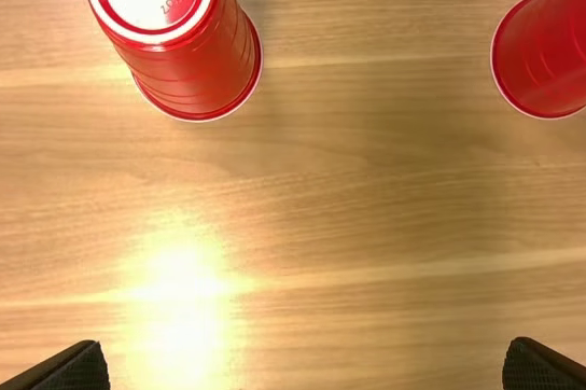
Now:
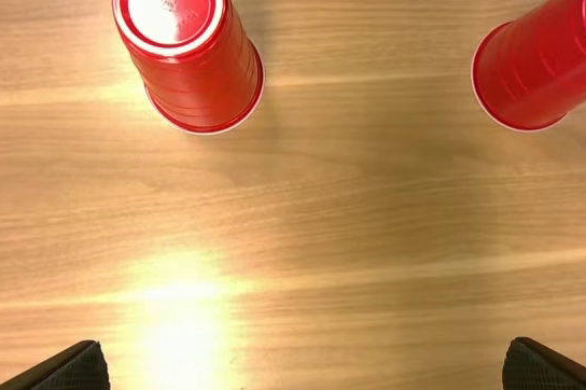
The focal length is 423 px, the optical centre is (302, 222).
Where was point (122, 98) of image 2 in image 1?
[106, 80]
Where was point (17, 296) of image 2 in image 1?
[1, 296]
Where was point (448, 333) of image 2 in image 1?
[455, 333]
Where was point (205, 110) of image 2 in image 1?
[196, 98]
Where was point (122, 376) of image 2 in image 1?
[115, 377]
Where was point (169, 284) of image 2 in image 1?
[162, 283]
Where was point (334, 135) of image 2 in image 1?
[339, 122]
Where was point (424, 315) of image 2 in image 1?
[431, 314]
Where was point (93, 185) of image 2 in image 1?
[77, 178]
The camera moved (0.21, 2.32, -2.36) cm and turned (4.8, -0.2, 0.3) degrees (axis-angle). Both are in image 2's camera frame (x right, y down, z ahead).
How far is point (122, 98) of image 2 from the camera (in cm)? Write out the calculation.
Match in image 1: (106, 80)
Lens distortion: small
Corrected for the turn = (106, 80) rotated by (-4.8, 0.2, -0.3) degrees = (112, 120)
Disparity in y = 120 - 98 = 22 px
Pixels from centre = 120 - 222 = -102 px
Depth = (focal length × move down - pixels from centre × move ahead) / disparity = (423 × 2.32 - (-102) × (-2.36)) / 22 = (981.36 - 240.72) / 22 = 740.64 / 22 = 33.7 cm
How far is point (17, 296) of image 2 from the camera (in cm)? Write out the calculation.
Match in image 1: (1, 296)
Lens distortion: small
Corrected for the turn = (1, 296) rotated by (-4.8, 0.2, -0.3) degrees = (-2, 335)
Disparity in y = 335 - 296 = 39 px
Pixels from centre = 335 - 222 = 113 px
Depth = (focal length × move down - pixels from centre × move ahead) / disparity = (423 × 2.32 - 113 × (-2.36)) / 39 = (981.36 - (-266.68)) / 39 = 1248.04 / 39 = 32.0 cm
